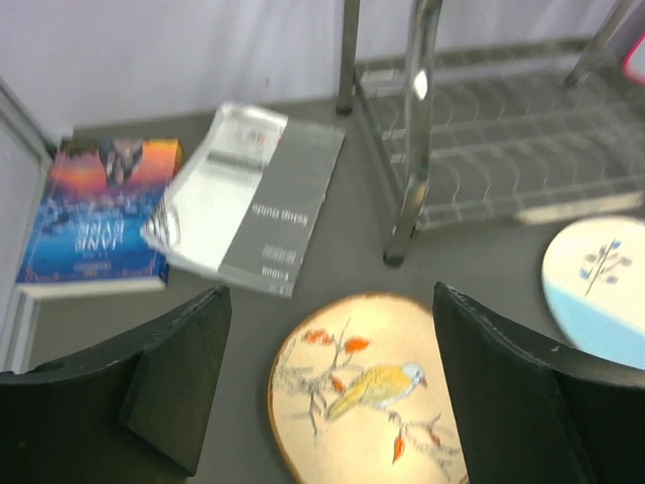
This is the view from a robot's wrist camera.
[request] How far back from the lens is the book? Round it.
[reply] 0.46 m
[request] Operator check: the book left or right of TCP?
[reply] Left
